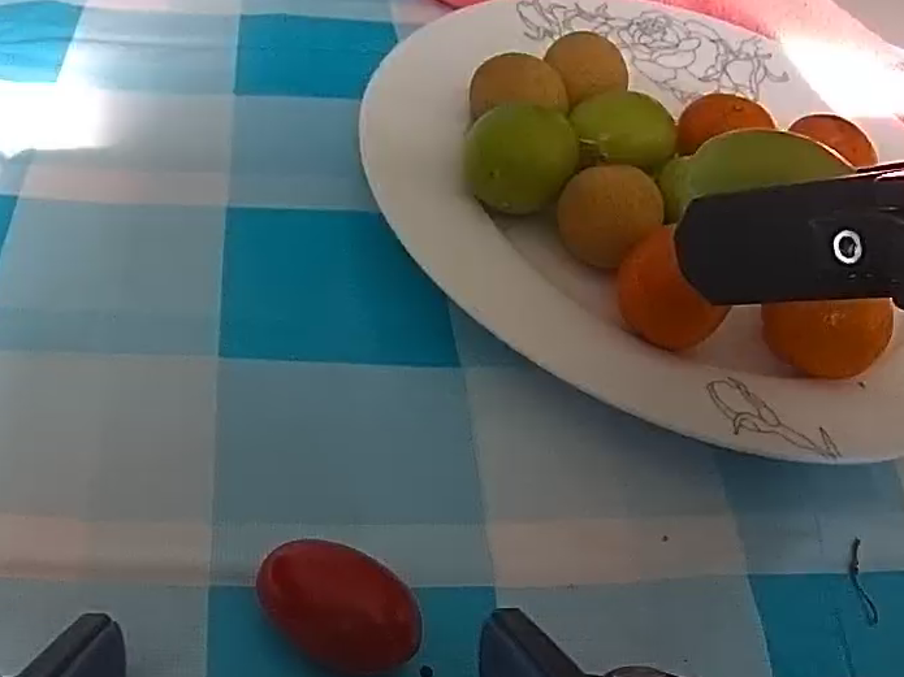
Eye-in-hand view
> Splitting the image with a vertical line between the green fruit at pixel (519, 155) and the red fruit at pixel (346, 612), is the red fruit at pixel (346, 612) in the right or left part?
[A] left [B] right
[A] left
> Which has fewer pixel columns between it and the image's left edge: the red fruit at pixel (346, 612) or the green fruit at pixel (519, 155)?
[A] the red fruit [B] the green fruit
[A] the red fruit
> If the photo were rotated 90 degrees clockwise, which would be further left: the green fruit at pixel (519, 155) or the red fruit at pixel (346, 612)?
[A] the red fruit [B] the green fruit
[A] the red fruit
